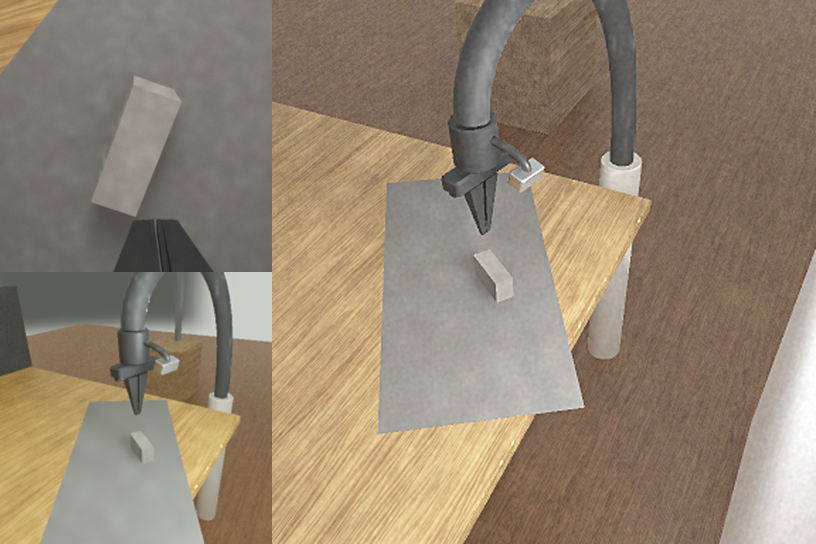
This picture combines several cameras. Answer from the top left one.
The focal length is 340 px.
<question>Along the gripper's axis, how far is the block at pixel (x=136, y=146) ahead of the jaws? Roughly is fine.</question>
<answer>8 cm</answer>
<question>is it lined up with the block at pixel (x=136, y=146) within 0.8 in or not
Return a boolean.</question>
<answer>True</answer>
